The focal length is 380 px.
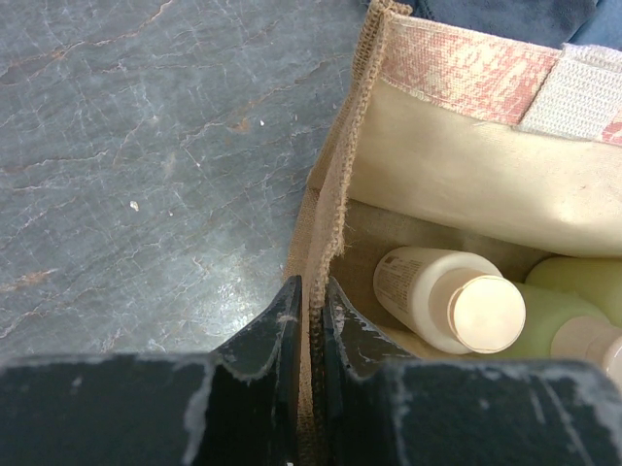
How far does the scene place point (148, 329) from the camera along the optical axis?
358 millimetres

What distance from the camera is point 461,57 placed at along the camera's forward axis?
127 millimetres

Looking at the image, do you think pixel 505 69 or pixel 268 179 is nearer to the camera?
pixel 505 69

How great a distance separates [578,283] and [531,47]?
25.3cm

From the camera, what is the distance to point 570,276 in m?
0.323

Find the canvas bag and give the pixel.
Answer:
[337, 199]

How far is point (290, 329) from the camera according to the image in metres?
0.094

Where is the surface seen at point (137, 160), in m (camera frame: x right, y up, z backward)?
(-0.170, 0.068, -0.357)

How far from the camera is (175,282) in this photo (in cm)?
36.0

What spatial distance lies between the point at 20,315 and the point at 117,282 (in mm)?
92

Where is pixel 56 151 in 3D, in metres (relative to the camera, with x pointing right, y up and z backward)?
(-0.244, 0.075, -0.352)

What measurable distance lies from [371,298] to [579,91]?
0.256 m

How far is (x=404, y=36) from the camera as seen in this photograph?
123 mm

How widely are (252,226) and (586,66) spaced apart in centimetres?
28.6

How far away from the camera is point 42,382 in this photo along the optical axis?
0.106 feet

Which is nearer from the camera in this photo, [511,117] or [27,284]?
[511,117]

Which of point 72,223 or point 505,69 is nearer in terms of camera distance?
point 505,69

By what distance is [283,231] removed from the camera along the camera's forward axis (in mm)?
367
